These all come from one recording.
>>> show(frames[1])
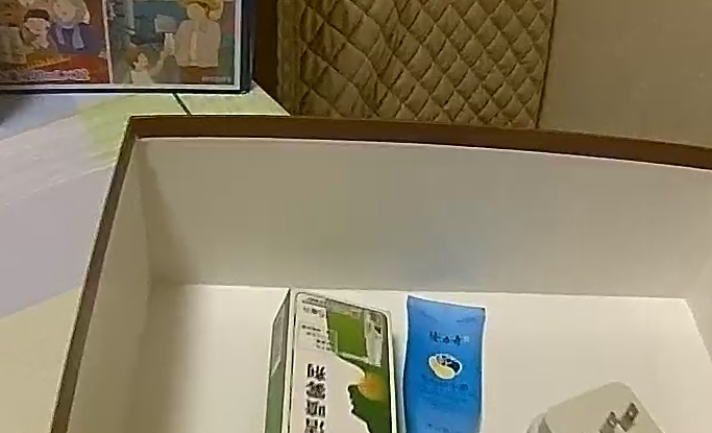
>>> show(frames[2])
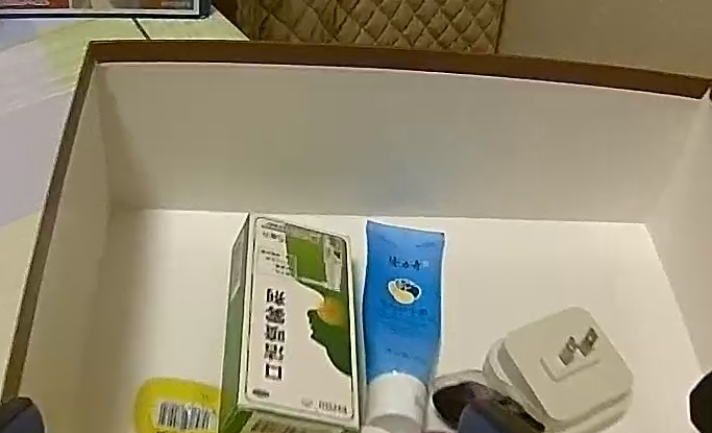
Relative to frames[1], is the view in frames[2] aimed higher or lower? lower
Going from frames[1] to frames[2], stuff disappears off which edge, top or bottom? top
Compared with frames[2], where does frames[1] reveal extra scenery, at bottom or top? top
